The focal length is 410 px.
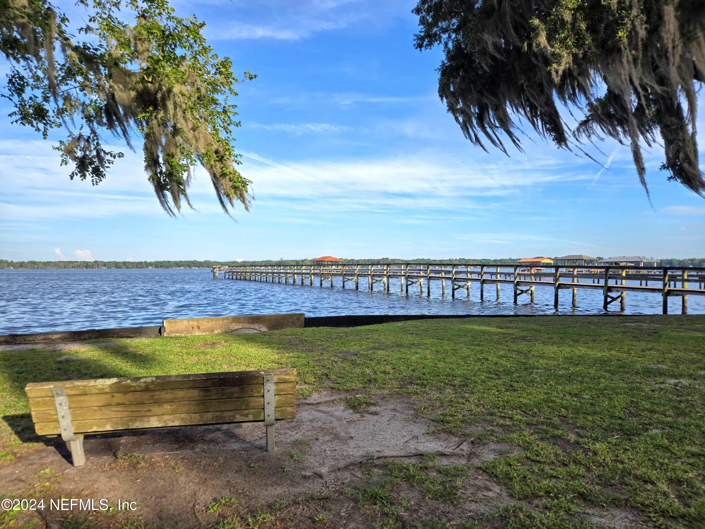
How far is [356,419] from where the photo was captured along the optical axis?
161 inches

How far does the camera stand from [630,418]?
3.91 m

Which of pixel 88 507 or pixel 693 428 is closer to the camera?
pixel 88 507

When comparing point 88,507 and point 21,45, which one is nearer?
point 88,507

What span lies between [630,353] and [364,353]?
4.40m

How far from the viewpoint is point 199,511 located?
2.51 metres

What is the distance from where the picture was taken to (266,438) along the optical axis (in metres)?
3.49

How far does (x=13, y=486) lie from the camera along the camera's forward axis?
110 inches

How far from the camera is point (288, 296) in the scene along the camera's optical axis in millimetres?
34344

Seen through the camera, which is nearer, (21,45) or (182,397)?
(182,397)

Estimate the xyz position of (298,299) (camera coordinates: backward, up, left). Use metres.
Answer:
(-30.91, -2.64, 4.07)

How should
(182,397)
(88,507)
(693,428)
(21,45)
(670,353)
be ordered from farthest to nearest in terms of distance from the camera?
(670,353) → (21,45) → (693,428) → (182,397) → (88,507)

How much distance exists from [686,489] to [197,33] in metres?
8.13

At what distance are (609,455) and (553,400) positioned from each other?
1318 mm

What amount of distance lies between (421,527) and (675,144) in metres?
5.98

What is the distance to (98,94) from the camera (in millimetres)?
6156

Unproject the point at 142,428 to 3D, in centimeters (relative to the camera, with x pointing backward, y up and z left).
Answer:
(-299, -119, 153)

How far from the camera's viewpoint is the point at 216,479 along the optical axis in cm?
289

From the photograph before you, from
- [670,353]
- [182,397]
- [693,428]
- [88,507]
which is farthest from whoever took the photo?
[670,353]

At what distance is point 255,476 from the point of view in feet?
9.61

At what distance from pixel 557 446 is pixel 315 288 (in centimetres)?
4148

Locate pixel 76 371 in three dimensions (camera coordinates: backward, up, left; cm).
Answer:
(-578, -150, 388)

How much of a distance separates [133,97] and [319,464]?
19.4 ft
